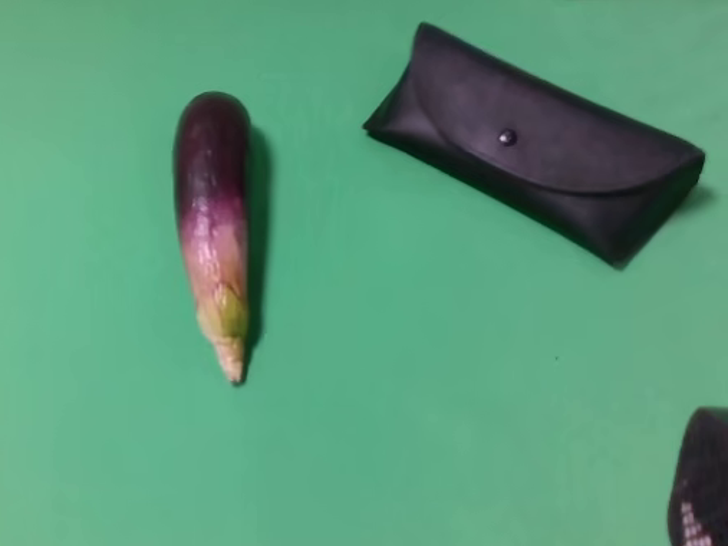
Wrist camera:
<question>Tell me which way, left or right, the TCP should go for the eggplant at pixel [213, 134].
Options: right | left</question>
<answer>left</answer>
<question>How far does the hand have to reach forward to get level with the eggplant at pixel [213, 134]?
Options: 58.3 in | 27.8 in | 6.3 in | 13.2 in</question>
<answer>13.2 in</answer>
